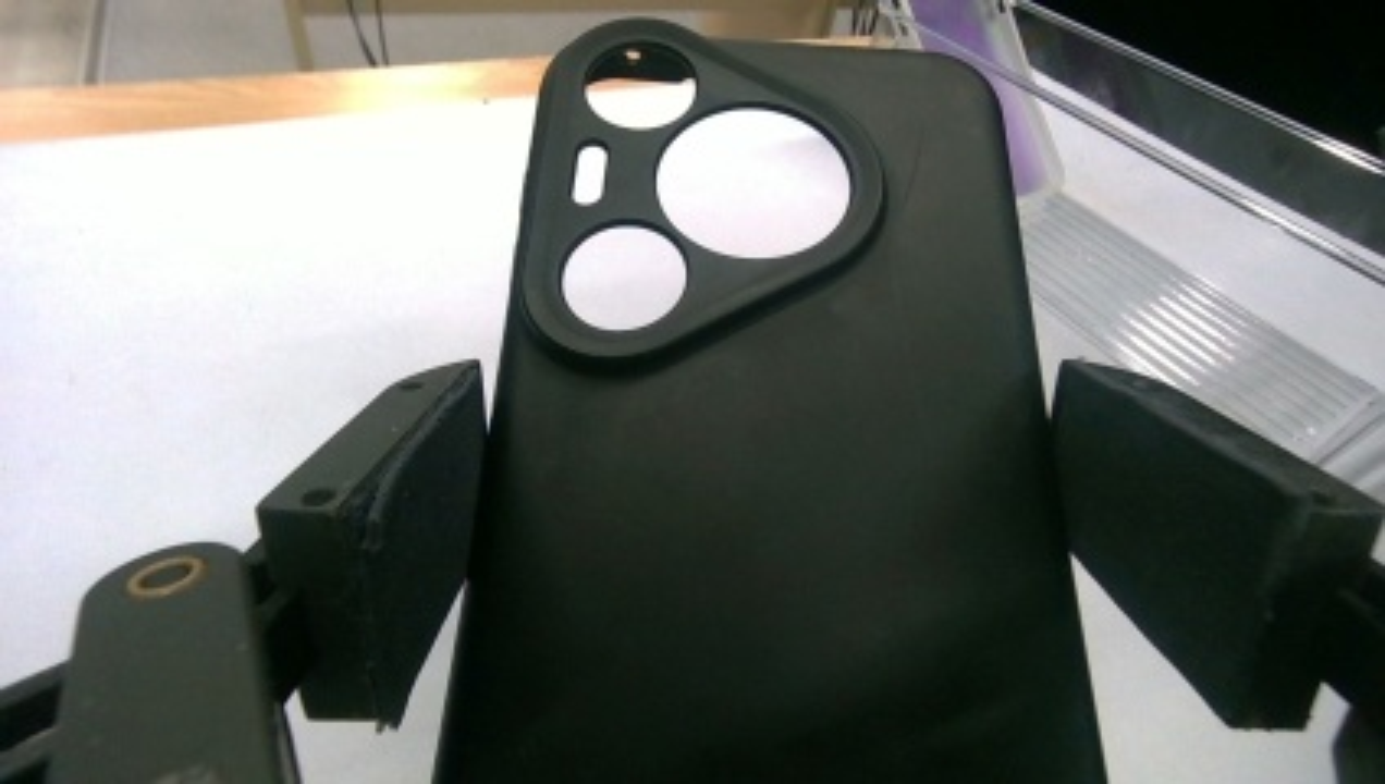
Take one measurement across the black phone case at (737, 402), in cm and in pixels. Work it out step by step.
Physical span ≈ 6.6 cm
Endpoints: (497, 401), (1042, 404)
Span in the image = √((1042 − 497)² + (404 − 401)²) = 545 px
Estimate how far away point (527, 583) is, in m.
0.079
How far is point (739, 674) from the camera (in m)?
0.073
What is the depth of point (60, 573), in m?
0.167
